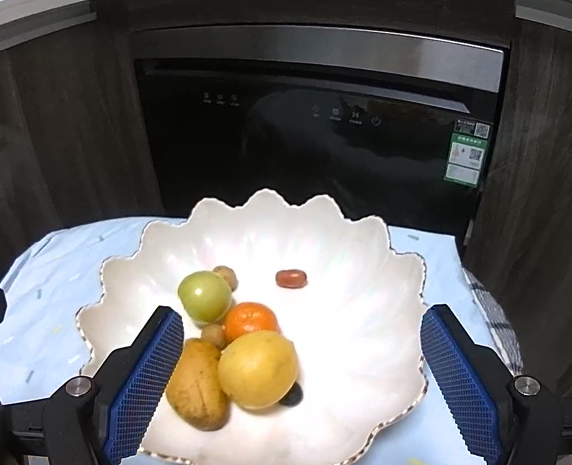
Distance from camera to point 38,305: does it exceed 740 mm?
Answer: no
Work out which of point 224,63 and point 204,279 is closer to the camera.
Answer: point 204,279
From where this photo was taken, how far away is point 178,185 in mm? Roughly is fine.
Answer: roughly 712 mm
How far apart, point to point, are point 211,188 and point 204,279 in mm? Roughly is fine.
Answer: roughly 377 mm
